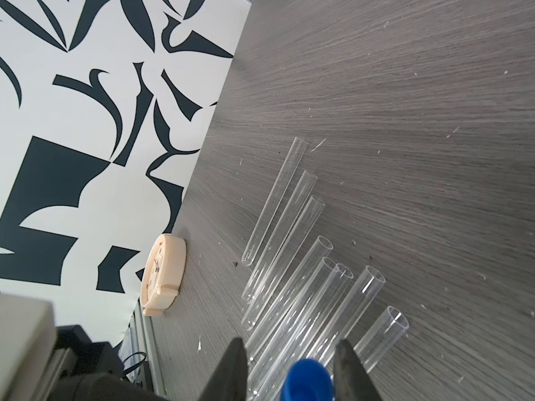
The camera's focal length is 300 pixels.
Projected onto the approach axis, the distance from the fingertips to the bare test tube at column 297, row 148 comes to 10.6 in.
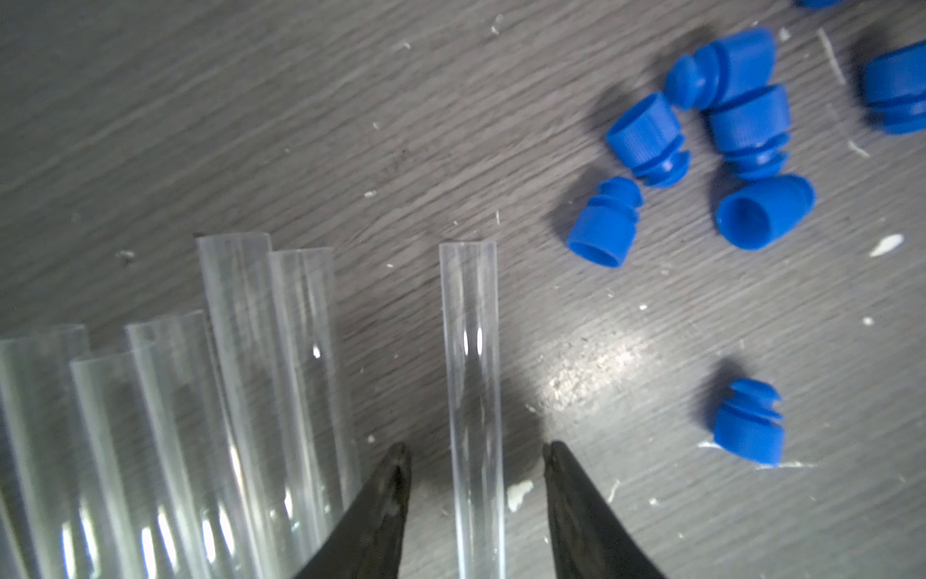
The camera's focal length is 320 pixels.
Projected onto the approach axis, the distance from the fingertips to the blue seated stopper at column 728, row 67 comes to 1.2 in.
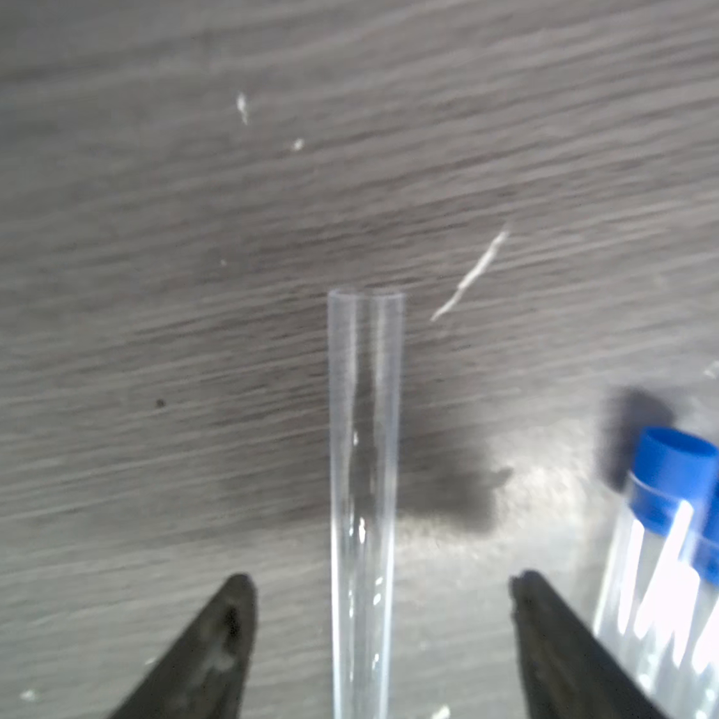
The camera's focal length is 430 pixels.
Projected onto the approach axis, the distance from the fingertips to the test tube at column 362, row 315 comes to 1.0 in.
